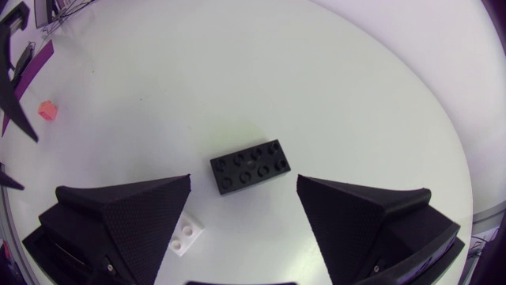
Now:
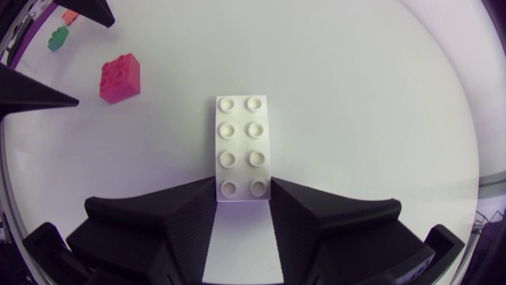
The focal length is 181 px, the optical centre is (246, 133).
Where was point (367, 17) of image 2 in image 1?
[357, 110]
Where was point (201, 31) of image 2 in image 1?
[174, 172]
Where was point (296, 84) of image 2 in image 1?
[261, 233]
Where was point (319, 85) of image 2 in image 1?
[285, 231]
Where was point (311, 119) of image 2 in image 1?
[272, 262]
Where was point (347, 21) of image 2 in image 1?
[331, 131]
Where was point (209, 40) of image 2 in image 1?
hidden
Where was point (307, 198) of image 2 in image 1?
on the gripper
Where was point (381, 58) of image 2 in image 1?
[363, 170]
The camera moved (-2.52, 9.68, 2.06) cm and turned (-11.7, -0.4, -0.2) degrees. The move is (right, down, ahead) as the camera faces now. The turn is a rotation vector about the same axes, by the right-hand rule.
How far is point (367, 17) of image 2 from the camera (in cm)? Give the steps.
Match in image 1: (357, 110)
Lens distortion: too large to triangulate
Estimated depth ≈ 17.6 cm
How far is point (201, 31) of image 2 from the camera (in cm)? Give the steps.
Match in image 1: (174, 172)
Lens distortion: too large to triangulate
Estimated depth ≈ 14.3 cm
